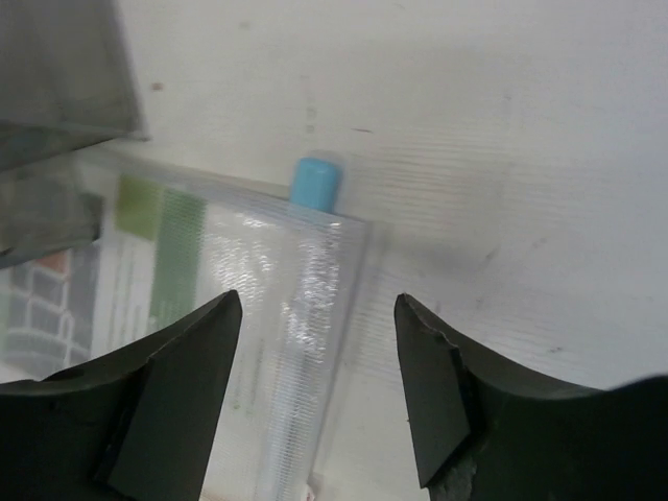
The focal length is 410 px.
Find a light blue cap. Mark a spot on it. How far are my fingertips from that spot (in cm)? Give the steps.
Where the fingertips would meet: at (316, 302), depth ~ 14.9 cm
Light blue cap: at (315, 183), depth ~ 22.2 cm
Ahead = object depth - fingertip depth = 22.2 - 14.9 = 7.3 cm
Right of the fingertips ~ -0.4 cm
Down from the fingertips ~ -5.6 cm
Distance = sqrt(ahead**2 + right**2 + down**2) = sqrt(7.3**2 + (-0.4)**2 + (-5.6)**2) = 9.2 cm
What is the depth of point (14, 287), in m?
0.338
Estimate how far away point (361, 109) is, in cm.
22.5
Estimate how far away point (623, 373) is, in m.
0.203
